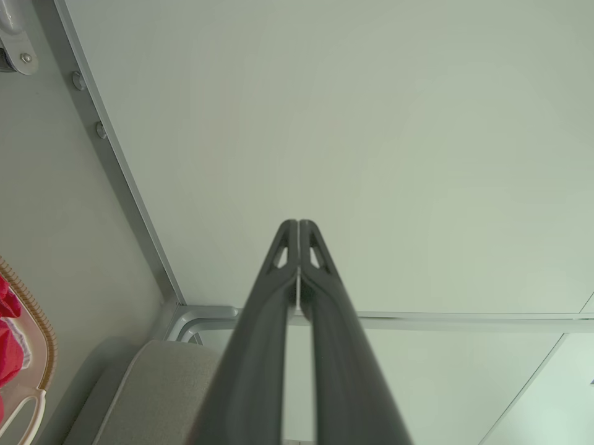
From the lens, the surface at column 529, row 314 is about 80.5 centimetres away.
Between the surface at column 570, row 187 and the surface at column 216, row 261, the one lying at greater depth is the surface at column 216, row 261.
The depth of the surface at column 229, row 18 is 46.8 centimetres.
From the viewpoint of this photo, the surface at column 576, row 380 is 93.0 centimetres away.
The photo places the surface at column 448, row 99 at a depth of 50.8 centimetres.
